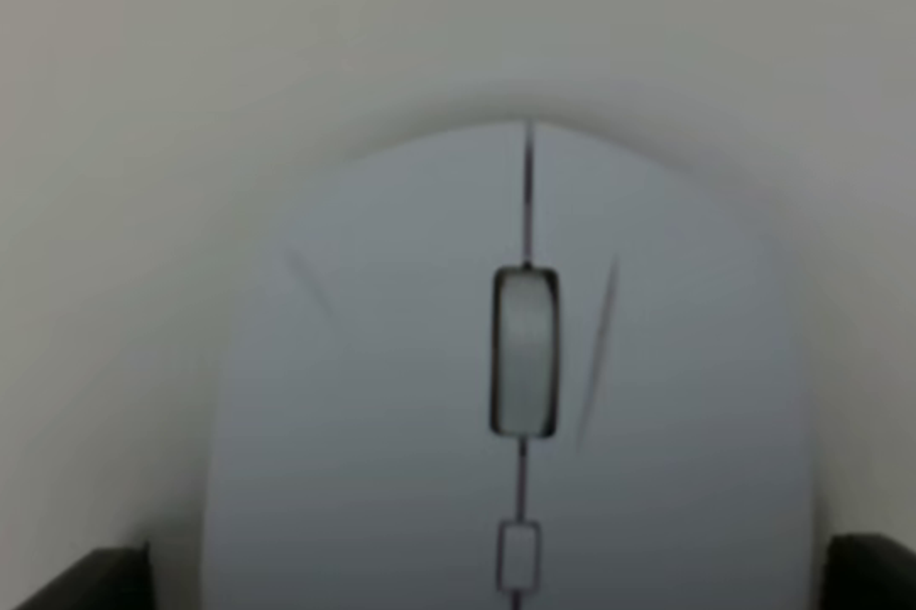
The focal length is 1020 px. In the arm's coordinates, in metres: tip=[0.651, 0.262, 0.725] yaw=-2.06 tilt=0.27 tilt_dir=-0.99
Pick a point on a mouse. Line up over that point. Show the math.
Mouse: at (516, 424)
Where the gripper would land: (485, 577)
Offset right in the image ~ -0.001 m
Offset up in the image ~ 0.025 m
Image right, in the arm's axes = (cos(yaw), sin(yaw)) = (cos(-2.06), sin(-2.06)) = (-0.470, -0.883)
Image up, in the arm's axes = (-sin(yaw), cos(yaw)) = (0.883, -0.470)
Move = offset right * image right + offset up * image up = -0.001 * (-0.470, -0.883) + 0.025 * (0.883, -0.470) = (0.023, -0.011) m
New position = tip + move = (0.651, 0.262) + (0.023, -0.011) = (0.674, 0.251) m
Length of the move = sqrt(0.023**2 + (-0.011)**2) = 0.025 m
Lined up before moving (within 0.02 m)? 0.025 >= 0.02, so no
